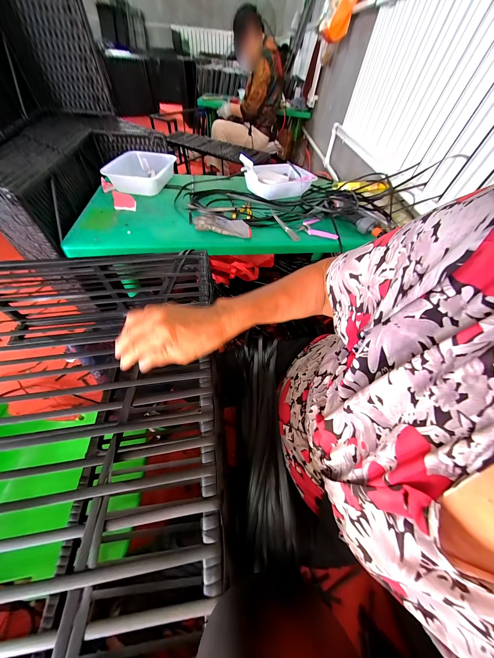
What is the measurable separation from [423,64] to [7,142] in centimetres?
154.5

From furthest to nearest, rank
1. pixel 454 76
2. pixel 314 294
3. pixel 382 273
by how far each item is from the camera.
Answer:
1. pixel 454 76
2. pixel 314 294
3. pixel 382 273

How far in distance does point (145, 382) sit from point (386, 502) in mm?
282

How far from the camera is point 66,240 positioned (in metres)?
0.59

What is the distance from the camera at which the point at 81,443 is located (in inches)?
17.78

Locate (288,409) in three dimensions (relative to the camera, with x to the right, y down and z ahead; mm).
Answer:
(74, 142, 367)

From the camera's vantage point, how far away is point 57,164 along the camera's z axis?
1.979 ft

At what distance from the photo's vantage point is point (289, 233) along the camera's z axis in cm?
71.6

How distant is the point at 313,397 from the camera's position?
31.8 centimetres

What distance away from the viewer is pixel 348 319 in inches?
11.20

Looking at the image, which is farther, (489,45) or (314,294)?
(489,45)

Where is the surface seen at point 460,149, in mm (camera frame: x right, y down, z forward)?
(648, -546, 632)

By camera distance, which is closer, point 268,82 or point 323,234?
point 323,234

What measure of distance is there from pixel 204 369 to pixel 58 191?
0.77 metres

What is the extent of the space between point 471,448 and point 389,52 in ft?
6.04

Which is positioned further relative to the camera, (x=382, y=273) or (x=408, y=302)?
(x=382, y=273)

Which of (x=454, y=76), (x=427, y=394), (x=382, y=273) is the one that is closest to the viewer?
(x=427, y=394)

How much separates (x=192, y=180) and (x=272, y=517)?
3.761ft

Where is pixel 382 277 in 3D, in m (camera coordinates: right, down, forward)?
(0.145, -0.055, 0.223)

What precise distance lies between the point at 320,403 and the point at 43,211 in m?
0.82

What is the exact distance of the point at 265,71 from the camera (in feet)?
4.54

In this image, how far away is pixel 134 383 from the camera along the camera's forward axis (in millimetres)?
269

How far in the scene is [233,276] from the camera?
1.11m
